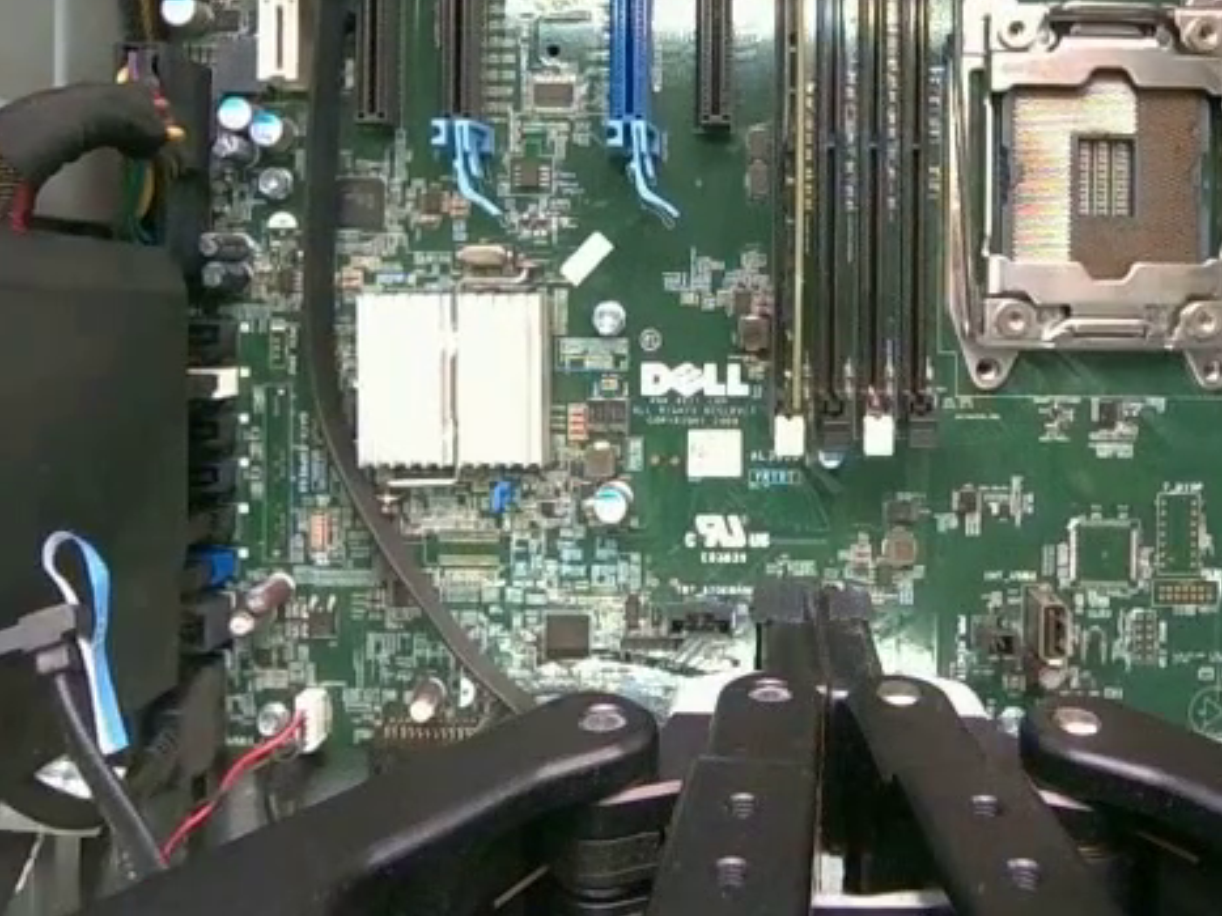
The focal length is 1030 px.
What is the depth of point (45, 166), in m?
0.19
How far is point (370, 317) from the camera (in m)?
0.25
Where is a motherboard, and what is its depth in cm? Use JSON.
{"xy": [846, 202], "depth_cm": 25.2}
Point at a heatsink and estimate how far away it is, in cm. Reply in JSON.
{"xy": [451, 365], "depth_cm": 24.8}
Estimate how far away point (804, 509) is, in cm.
25.4
